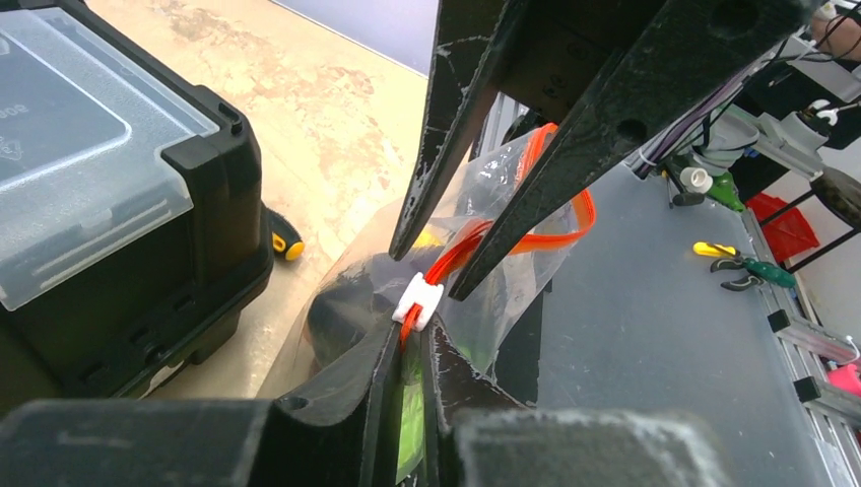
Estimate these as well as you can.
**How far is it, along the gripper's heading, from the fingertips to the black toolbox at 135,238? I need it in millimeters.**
35 mm.

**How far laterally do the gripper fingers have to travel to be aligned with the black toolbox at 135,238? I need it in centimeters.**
Left 11.1 cm.

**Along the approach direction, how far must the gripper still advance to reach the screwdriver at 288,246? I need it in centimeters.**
18.2 cm.

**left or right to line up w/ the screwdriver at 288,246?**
Left.

